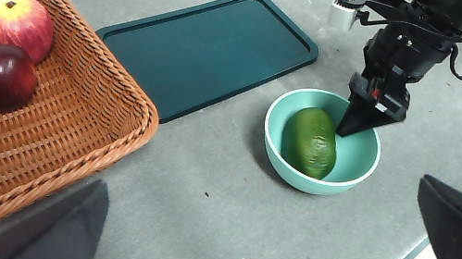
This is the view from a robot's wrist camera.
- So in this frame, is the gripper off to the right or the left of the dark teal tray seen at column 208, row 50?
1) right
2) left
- 1
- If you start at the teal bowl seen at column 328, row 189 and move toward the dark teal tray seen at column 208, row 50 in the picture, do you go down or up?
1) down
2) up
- 2
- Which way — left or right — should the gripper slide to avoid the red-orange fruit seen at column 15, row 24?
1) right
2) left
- 1
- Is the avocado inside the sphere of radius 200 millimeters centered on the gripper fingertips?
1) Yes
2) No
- 2
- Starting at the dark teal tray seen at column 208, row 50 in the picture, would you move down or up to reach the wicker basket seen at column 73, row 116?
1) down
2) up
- 1
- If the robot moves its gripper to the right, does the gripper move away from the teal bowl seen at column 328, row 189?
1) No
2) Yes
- 1
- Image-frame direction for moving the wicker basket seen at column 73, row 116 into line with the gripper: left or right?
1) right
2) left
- 1
